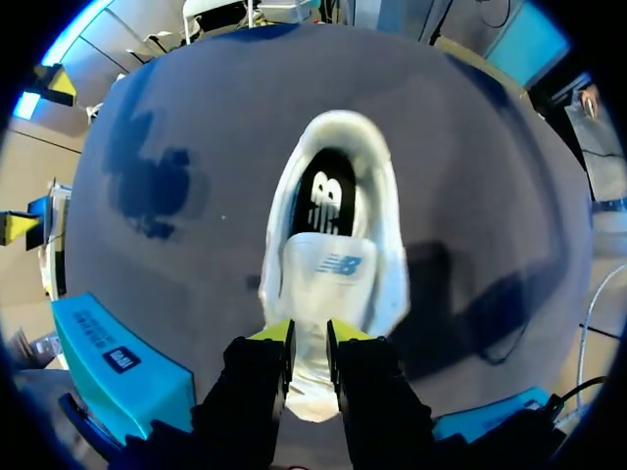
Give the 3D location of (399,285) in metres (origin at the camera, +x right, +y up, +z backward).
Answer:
(0.050, -0.026, -0.110)

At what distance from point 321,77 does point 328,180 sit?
181 mm

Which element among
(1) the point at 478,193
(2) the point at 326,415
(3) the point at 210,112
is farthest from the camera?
(3) the point at 210,112

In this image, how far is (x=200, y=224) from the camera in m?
0.233

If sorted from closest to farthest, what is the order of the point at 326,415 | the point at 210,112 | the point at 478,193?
the point at 326,415 → the point at 478,193 → the point at 210,112

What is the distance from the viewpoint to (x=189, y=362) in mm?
233

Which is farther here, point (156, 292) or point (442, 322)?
point (156, 292)

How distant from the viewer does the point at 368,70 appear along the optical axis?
0.217 meters

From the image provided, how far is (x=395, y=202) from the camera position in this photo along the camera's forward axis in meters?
0.130

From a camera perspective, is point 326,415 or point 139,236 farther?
point 139,236

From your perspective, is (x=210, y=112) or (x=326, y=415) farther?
(x=210, y=112)

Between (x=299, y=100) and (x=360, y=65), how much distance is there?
116mm

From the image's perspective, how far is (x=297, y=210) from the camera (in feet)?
0.550

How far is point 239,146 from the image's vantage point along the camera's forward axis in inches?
9.07

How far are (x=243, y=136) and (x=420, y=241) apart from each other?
9.75 inches

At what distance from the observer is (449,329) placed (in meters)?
0.201

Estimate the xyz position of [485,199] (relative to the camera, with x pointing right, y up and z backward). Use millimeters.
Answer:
(230, 54, -199)

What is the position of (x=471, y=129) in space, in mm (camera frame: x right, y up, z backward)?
(232, 160, -201)

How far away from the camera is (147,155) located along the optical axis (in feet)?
0.815

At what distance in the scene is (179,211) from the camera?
237mm

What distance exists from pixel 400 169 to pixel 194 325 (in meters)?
0.327

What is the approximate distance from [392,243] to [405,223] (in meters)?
0.100

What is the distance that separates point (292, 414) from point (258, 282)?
8.05 inches
